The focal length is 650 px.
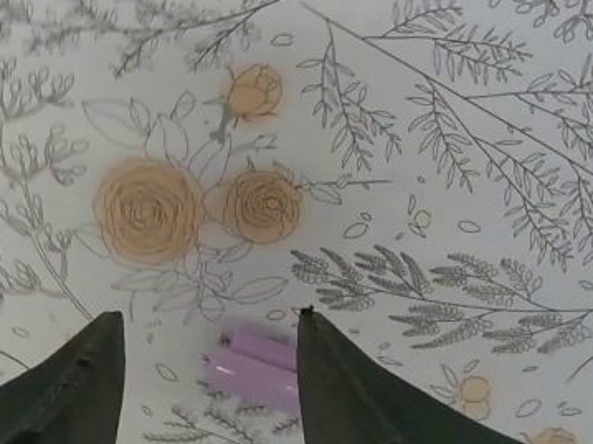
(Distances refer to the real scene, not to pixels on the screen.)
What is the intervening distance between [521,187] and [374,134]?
0.054 metres

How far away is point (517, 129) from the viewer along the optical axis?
0.232 metres

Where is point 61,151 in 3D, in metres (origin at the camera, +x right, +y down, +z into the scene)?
(-0.083, -0.025, 0.224)

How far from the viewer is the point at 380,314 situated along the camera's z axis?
24.0cm

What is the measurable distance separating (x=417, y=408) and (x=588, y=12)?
7.20 inches

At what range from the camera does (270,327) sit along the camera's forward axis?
239 millimetres

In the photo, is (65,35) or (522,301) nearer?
(65,35)

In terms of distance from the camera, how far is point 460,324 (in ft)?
0.796

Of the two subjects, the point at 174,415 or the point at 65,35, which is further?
the point at 174,415

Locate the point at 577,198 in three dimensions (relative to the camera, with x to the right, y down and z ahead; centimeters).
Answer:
(9.6, -0.8, 23.7)

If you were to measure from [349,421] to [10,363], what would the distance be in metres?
0.189

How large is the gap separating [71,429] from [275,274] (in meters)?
0.147

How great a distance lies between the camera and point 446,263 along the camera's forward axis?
0.782 feet

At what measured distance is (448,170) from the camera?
23.3cm

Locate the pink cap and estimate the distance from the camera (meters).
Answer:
(255,363), 0.239 meters

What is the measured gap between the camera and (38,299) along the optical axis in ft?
0.763

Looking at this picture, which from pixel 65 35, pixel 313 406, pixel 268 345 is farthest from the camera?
pixel 268 345

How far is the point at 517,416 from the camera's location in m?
0.250
